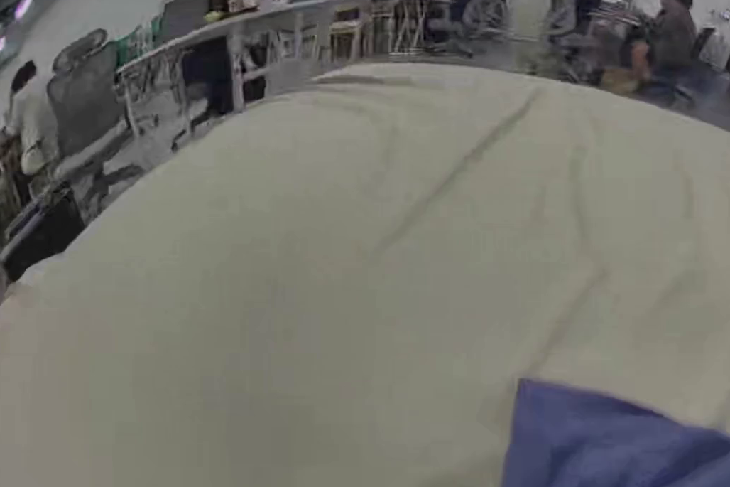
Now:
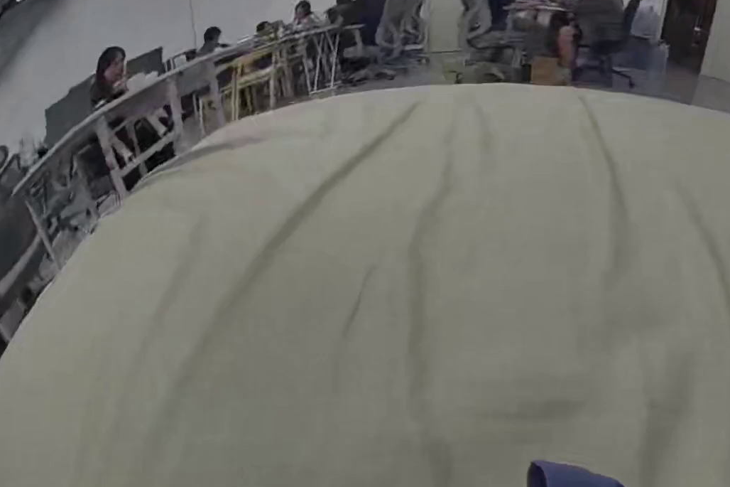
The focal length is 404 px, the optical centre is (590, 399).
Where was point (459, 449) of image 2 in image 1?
[612, 269]
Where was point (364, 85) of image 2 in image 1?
[443, 58]
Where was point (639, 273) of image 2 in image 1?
[699, 227]
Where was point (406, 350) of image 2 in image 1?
[579, 227]
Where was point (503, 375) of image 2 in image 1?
[632, 249]
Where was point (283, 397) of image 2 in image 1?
[508, 229]
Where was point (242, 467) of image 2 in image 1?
[484, 251]
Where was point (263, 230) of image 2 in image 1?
[456, 148]
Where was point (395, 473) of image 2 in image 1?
[581, 270]
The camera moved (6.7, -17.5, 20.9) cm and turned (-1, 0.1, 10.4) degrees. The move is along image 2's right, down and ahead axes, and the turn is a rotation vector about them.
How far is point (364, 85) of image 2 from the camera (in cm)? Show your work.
In image 1: (443, 58)
Lens distortion: too large to triangulate
Estimated depth ≈ 283.3 cm
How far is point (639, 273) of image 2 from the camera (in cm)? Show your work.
In image 1: (699, 227)
Lens distortion: too large to triangulate
Estimated depth ≈ 31.9 cm
